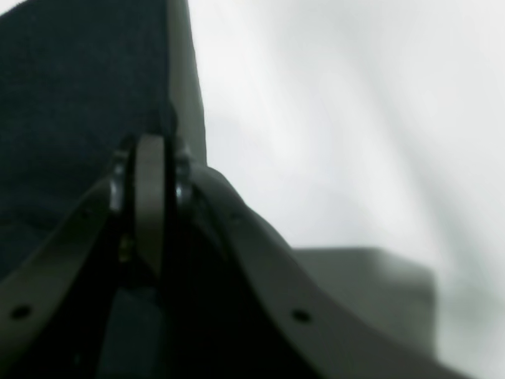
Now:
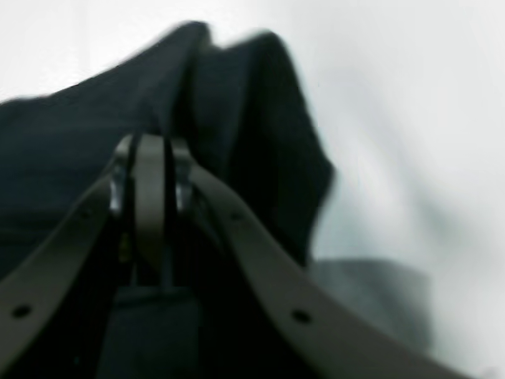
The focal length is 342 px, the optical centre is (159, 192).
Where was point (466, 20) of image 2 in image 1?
out of view
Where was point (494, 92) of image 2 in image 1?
out of view
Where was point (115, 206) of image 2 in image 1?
on the gripper
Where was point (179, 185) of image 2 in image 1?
on the gripper
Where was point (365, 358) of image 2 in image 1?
on the gripper
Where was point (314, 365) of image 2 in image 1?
on the gripper
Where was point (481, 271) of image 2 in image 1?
out of view
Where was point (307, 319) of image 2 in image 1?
on the gripper
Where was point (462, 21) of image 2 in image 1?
out of view
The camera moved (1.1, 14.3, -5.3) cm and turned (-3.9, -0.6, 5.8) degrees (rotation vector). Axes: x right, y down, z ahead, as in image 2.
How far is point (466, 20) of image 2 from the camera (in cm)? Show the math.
Match in image 1: out of view, so can't triangulate
Depth by eye: about 14.3 cm
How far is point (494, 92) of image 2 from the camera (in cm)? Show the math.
Match in image 1: out of view, so can't triangulate
Depth by eye: about 14.1 cm
